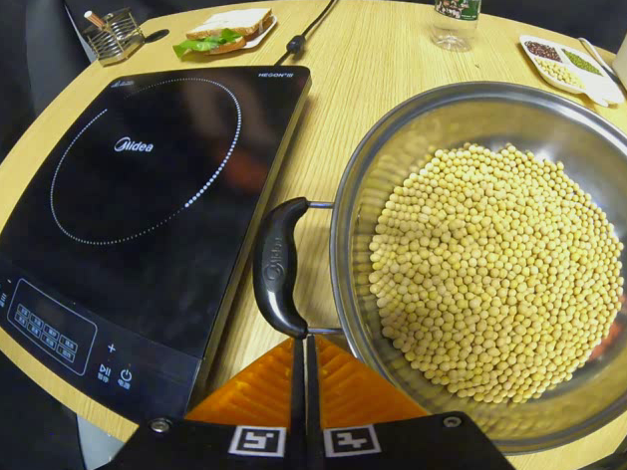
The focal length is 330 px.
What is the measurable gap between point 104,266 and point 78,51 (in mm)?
1009

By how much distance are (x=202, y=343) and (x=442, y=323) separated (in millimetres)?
139

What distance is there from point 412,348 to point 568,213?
17.4 cm

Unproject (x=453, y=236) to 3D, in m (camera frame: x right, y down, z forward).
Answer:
(0.095, 0.003, 0.204)

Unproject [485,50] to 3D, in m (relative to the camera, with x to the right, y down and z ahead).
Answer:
(0.249, -0.285, 0.329)

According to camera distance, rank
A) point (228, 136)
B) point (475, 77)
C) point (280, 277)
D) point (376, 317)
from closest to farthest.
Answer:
point (280, 277)
point (376, 317)
point (228, 136)
point (475, 77)

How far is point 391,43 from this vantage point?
348mm

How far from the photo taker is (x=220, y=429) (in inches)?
2.72

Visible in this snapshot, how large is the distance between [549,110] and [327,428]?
0.281 meters

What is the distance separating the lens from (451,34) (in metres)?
0.306

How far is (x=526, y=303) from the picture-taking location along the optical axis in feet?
0.575

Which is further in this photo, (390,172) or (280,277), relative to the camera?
(390,172)

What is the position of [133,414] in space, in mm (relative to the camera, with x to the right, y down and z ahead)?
(-103, 125, 138)

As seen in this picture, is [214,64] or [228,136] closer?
[228,136]

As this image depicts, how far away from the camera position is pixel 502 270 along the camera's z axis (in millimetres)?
189

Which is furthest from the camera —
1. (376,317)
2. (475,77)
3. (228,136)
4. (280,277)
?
(475,77)

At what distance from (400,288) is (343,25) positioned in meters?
0.440

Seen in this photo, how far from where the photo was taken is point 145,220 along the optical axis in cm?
19.2

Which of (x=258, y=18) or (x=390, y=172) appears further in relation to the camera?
(x=258, y=18)

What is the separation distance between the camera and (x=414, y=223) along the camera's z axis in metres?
0.210

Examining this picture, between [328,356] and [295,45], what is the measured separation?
370 mm

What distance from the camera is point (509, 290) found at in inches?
7.22

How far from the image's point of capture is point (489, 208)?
0.689 ft
